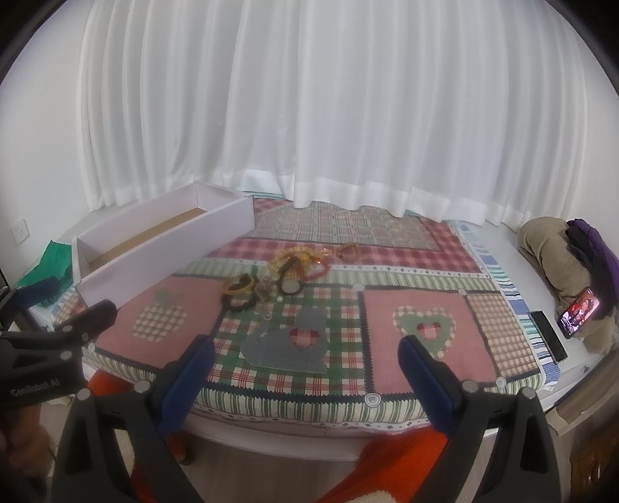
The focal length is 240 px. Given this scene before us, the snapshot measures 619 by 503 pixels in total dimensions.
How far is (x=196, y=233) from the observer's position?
496mm

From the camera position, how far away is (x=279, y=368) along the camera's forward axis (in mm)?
313

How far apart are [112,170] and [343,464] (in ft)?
5.107

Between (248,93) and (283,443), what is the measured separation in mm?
1122

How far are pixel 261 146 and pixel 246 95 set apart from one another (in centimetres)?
20.7

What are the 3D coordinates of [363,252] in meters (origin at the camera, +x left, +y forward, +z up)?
(-0.140, 0.563, 0.036)

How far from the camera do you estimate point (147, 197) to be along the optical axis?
880mm

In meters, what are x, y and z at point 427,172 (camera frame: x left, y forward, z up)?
(-0.410, 0.675, 0.318)

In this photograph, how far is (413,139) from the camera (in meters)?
0.594

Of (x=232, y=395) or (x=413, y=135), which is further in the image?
(x=413, y=135)

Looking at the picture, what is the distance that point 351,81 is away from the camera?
0.553 meters

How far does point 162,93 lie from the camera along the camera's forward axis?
0.617 metres

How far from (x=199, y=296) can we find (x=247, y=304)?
0.338 ft

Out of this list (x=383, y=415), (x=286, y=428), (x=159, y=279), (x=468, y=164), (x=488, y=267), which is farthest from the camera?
(x=468, y=164)

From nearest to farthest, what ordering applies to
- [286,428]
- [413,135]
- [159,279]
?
[286,428]
[159,279]
[413,135]

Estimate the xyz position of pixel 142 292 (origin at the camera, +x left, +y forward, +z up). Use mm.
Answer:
(354, 424, -56)

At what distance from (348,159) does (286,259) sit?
413mm

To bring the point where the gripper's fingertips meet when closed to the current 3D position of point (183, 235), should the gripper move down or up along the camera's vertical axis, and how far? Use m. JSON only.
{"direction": "up", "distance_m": 0.105}

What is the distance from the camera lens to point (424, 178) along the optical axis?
690 mm

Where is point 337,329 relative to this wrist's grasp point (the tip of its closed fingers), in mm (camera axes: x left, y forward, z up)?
(-51, 246, -66)

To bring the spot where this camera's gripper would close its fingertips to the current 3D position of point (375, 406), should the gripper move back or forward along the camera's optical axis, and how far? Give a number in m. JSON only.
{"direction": "forward", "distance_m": 0.134}

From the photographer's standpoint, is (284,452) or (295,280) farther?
(284,452)

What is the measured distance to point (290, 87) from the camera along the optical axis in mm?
602

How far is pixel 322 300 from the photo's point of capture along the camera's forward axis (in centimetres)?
43.0

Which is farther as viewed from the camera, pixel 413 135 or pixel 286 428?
pixel 413 135

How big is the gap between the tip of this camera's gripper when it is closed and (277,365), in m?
0.218

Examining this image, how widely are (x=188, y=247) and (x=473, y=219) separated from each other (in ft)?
3.182
